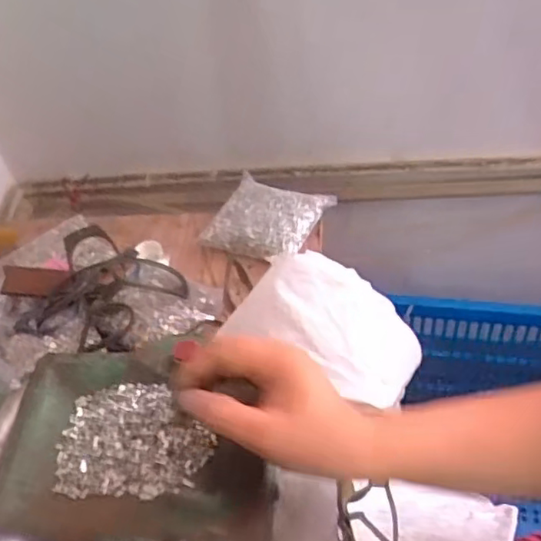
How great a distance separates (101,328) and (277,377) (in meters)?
0.31

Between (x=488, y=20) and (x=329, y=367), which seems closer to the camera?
(x=329, y=367)

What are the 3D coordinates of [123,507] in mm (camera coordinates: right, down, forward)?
(-105, 169, 411)

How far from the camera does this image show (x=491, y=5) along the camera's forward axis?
817 millimetres

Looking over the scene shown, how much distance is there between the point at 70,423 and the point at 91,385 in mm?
41

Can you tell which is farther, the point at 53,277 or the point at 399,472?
the point at 53,277

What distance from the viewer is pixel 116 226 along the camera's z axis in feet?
2.60

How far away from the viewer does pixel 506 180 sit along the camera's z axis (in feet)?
4.32

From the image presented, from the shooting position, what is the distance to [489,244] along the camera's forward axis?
1335mm

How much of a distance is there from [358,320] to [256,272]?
0.19 metres

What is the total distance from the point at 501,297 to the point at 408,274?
10.40 inches

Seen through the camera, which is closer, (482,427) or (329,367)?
(482,427)

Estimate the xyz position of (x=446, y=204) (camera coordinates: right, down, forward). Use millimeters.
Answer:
(387, -146, 1318)

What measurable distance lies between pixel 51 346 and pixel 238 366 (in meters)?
0.30

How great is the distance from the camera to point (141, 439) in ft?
1.47

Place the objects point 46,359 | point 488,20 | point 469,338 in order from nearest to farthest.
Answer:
point 46,359 → point 488,20 → point 469,338

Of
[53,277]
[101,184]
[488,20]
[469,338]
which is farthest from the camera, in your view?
[101,184]

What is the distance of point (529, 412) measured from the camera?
0.40 m

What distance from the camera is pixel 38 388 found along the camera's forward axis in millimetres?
490

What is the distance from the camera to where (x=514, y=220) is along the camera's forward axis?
130.1cm

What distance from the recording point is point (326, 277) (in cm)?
55.4

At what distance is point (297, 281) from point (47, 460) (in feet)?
0.85

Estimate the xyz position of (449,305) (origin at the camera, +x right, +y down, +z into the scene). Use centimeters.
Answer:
(41.4, 8.2, 137.6)
